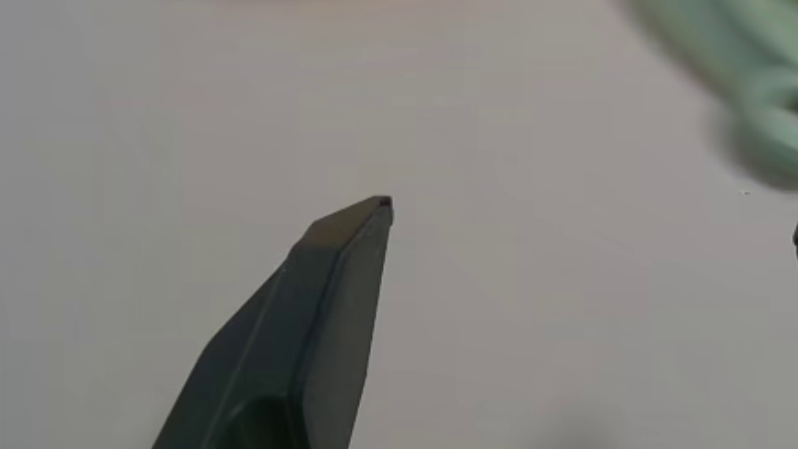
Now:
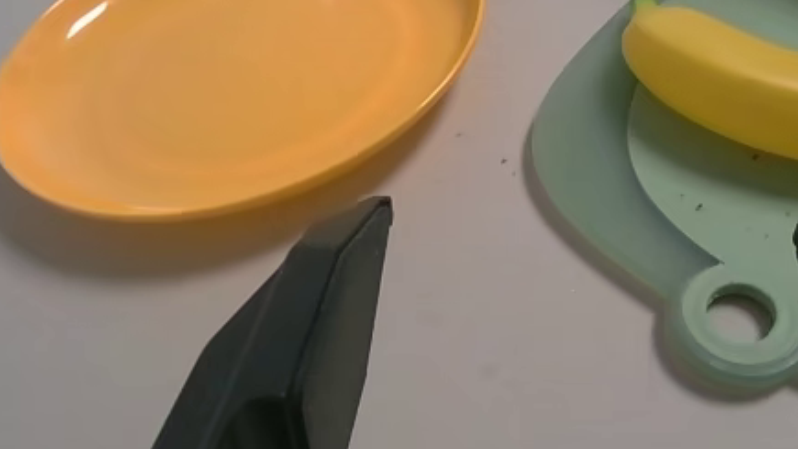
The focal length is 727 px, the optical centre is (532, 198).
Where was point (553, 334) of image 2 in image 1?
[621, 103]
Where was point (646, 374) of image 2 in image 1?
[708, 152]
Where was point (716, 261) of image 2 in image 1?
[792, 68]
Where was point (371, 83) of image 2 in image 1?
out of view
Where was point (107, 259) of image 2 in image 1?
out of view
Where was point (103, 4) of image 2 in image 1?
out of view
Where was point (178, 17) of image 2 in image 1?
out of view
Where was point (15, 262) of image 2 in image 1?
out of view
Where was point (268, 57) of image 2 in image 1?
out of view
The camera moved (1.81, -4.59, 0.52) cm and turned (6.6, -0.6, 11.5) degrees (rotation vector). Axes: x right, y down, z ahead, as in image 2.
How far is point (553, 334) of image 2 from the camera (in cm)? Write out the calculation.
In image 1: (621, 103)
Lens distortion: small
Corrected for the turn = (621, 103) rotated by (-6.6, 0.6, -11.5) degrees = (616, 170)
Disparity in y = 170 - 334 = -164 px
Pixels from centre = 170 - 198 = -28 px
Depth = (focal length × move down - pixels from centre × move ahead) / disparity = (727 × (-4.59) - (-28) × 0.52) / (-164) = (-3336.93 - (-14.56)) / (-164) = -3322.37 / (-164) = 20.3 cm
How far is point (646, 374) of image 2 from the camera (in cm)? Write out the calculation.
In image 1: (708, 152)
Lens distortion: small
Corrected for the turn = (708, 152) rotated by (-6.6, 0.6, -11.5) degrees = (711, 200)
Disparity in y = 200 - 374 = -174 px
Pixels from centre = 200 - 198 = 2 px
Depth = (focal length × move down - pixels from centre × move ahead) / disparity = (727 × (-4.59) - 2 × 0.52) / (-174) = (-3336.93 - 1.04) / (-174) = -3337.97 / (-174) = 19.2 cm
